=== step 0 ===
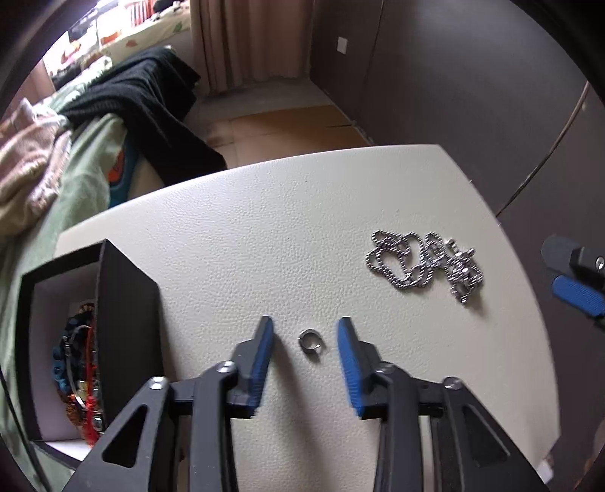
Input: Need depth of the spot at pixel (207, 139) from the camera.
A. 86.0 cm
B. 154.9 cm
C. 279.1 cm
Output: A.
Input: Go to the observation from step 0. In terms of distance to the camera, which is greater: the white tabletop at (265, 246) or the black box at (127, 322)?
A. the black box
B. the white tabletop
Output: B.
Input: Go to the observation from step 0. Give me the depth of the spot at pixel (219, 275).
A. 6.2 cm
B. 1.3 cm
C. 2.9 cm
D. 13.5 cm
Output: D.
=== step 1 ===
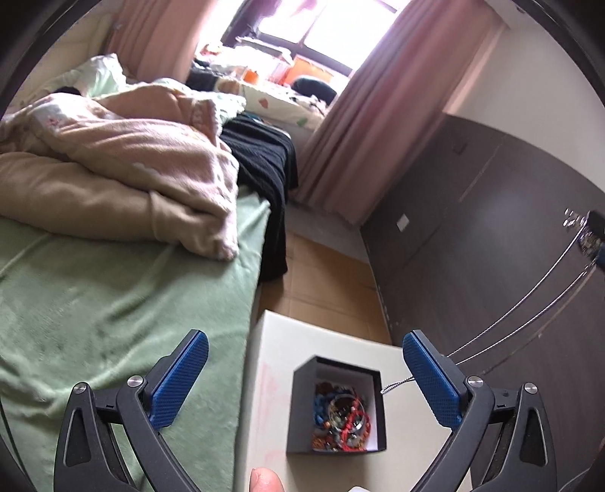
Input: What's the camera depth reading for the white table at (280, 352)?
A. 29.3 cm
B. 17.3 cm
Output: A.
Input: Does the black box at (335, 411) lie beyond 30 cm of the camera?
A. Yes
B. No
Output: B.
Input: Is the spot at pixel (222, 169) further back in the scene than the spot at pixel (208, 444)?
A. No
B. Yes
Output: B.
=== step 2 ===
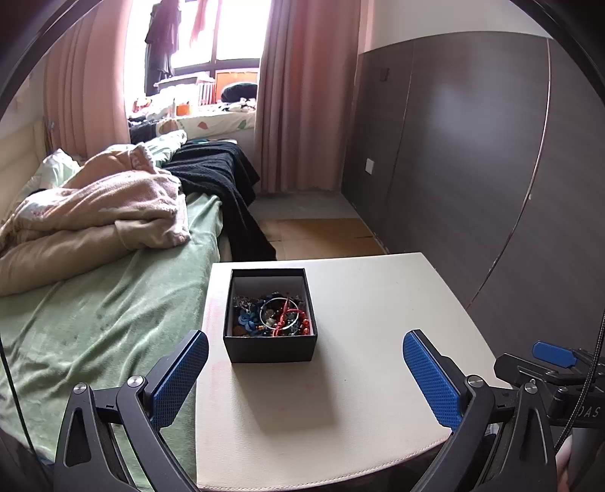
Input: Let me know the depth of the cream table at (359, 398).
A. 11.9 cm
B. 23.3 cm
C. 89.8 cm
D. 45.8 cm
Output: B.
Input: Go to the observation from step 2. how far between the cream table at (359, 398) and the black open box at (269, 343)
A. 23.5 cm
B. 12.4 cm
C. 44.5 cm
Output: B.
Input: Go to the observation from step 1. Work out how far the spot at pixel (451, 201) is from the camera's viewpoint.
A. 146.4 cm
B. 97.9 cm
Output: B.
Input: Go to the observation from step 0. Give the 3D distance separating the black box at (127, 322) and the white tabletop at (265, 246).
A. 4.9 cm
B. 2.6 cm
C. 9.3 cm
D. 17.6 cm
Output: C.
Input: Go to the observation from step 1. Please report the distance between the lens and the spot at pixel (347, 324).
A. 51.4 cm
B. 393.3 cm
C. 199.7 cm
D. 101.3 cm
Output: D.
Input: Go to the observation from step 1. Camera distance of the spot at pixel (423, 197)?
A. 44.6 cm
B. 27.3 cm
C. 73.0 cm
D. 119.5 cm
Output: D.
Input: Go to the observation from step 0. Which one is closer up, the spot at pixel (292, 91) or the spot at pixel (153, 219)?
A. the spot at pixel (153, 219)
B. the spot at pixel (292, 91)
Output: A.
